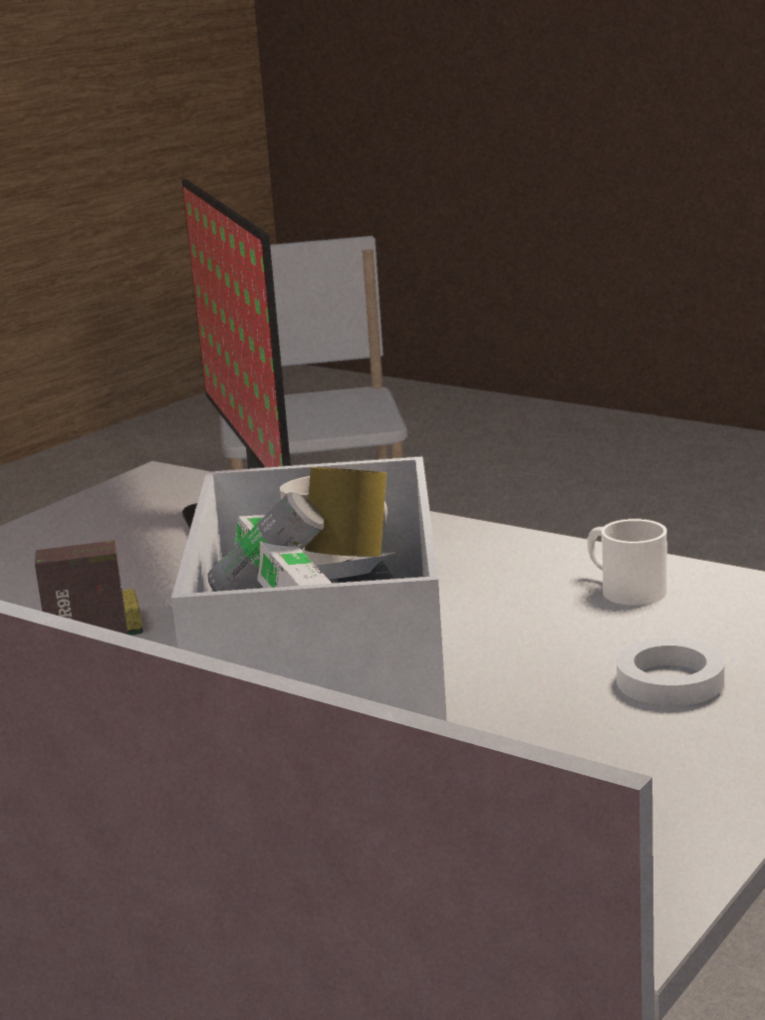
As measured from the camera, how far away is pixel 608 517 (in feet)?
14.081

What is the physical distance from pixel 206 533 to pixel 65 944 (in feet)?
1.556

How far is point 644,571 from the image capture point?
180.5 centimetres

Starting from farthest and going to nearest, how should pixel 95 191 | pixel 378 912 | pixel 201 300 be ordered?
pixel 95 191 > pixel 201 300 > pixel 378 912

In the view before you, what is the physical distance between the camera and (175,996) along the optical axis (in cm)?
144.5

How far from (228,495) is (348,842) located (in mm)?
701

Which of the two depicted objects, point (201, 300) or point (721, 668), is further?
point (201, 300)

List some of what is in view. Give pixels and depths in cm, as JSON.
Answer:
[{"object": "mug", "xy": [632, 561], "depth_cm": 180.1}, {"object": "can", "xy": [271, 529], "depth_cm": 162.0}]

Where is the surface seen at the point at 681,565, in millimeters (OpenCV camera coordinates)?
(373, 69, 1923)

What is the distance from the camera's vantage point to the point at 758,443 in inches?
189.00

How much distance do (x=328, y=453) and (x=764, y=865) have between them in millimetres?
3753

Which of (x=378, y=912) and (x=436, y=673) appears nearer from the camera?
(x=378, y=912)

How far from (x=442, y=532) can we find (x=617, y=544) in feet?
1.122

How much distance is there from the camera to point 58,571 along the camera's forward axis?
164.4cm

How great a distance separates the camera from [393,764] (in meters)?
1.178

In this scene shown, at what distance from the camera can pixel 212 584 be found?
164.5 centimetres

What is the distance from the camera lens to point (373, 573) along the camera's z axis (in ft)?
5.804

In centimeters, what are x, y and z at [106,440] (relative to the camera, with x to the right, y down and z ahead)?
(-94.9, -23.8, 530.1)
